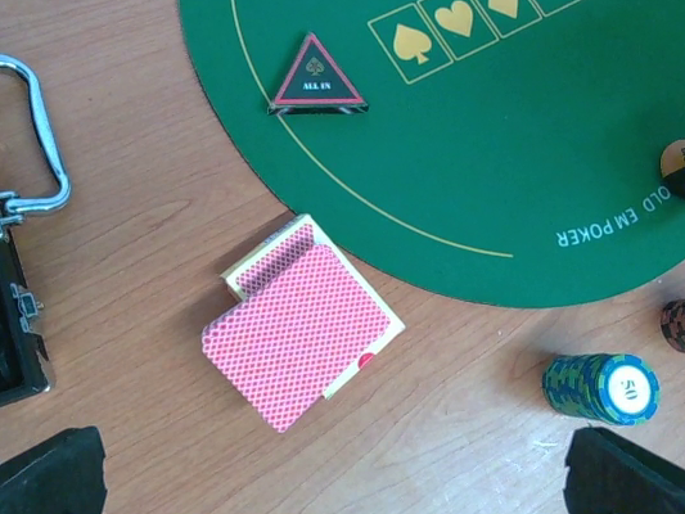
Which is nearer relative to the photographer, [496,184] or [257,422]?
[257,422]

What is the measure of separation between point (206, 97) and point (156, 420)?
0.207 metres

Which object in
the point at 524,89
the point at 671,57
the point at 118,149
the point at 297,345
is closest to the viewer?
the point at 297,345

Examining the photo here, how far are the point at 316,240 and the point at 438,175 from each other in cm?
10.5

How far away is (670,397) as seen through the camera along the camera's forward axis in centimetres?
35.0

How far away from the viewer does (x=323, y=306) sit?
0.284 meters

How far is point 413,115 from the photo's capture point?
36.0 centimetres

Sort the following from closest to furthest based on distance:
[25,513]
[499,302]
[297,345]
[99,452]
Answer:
[25,513] < [99,452] < [297,345] < [499,302]

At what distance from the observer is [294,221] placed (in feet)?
1.010

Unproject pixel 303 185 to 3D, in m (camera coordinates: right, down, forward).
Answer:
(-0.025, -0.046, 0.332)

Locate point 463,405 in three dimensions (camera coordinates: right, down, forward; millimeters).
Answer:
(77, 95, 319)

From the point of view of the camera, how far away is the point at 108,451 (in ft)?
0.898

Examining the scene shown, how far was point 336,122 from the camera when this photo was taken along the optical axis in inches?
13.66

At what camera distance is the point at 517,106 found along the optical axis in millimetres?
379

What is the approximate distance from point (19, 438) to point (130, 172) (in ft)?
0.544

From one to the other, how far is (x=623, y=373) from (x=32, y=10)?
0.429 m

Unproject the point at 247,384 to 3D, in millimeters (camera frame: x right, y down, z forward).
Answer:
(-51, 68, 265)

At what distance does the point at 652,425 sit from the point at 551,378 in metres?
0.089

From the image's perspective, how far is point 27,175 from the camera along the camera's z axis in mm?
300

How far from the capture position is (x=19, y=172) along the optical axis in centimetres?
30.0

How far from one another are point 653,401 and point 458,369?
111 mm

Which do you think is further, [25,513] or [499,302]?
[499,302]
